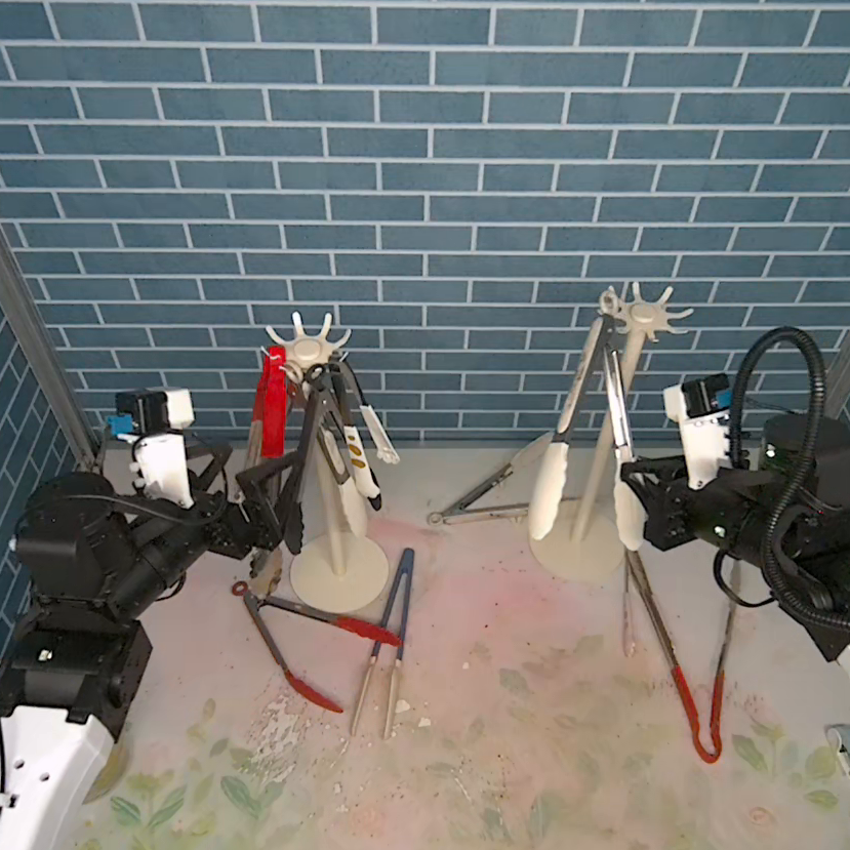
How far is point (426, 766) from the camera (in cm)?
89.6
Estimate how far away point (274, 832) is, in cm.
84.9
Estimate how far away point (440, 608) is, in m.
1.040
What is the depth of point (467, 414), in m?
1.231
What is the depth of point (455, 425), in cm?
124.5
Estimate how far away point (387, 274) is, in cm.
102.7
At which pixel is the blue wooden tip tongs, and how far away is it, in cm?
(407, 556), 108.1 cm
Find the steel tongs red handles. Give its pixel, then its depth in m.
(712, 753), 0.902 m
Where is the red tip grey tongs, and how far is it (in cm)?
(368, 631), 99.9 cm
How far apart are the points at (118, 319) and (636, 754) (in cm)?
91.8
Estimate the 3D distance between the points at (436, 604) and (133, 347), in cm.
58.6
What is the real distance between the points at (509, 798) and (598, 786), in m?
0.106
